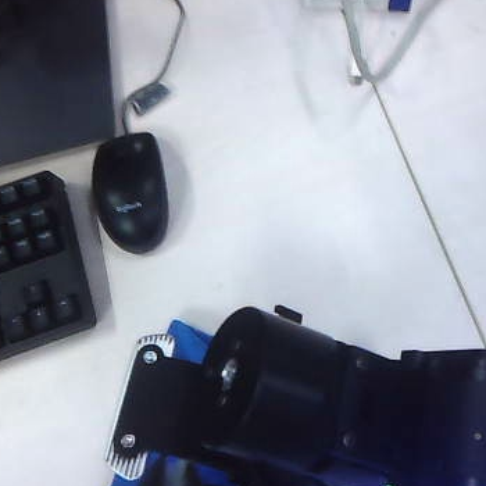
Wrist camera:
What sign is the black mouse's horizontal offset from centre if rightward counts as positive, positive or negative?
Negative
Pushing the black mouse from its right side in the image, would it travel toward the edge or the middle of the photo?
The edge
